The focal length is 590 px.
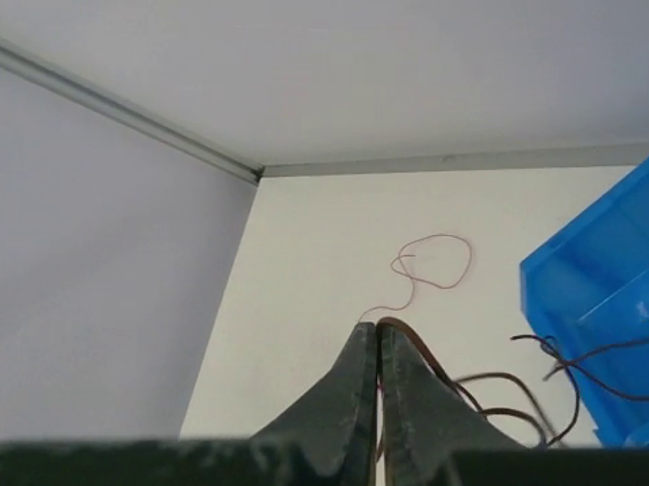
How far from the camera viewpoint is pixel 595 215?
1.265 feet

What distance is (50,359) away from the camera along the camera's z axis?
2.664 ft

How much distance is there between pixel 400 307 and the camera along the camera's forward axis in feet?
2.080

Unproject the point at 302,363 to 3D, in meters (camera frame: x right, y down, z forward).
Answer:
(-0.028, 0.148, 0.720)

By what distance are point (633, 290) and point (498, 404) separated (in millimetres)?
155

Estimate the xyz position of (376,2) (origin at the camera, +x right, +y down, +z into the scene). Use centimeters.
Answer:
(3.8, -17.7, 42.6)

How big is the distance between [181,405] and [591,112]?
735 mm

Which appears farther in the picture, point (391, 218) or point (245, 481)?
point (391, 218)

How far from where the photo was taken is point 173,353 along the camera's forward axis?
0.918 meters

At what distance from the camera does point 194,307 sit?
0.934 m

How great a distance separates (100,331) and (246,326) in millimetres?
206

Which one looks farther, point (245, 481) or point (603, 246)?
point (603, 246)

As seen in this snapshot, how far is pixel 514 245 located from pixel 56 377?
2.079 ft

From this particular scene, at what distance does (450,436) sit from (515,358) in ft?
1.551

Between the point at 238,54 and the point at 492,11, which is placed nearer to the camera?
the point at 492,11

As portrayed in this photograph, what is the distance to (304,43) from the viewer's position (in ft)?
1.697

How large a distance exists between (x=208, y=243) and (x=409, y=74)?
523 millimetres

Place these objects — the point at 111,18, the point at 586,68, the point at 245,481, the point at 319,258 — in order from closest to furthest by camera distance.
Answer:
the point at 245,481
the point at 586,68
the point at 111,18
the point at 319,258

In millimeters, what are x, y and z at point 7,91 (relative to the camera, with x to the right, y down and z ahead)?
(-393, -189, 769)

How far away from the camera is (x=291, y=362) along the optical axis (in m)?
0.736

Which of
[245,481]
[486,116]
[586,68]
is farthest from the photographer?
[486,116]

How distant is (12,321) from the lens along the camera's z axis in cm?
78.4

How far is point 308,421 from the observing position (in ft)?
0.273
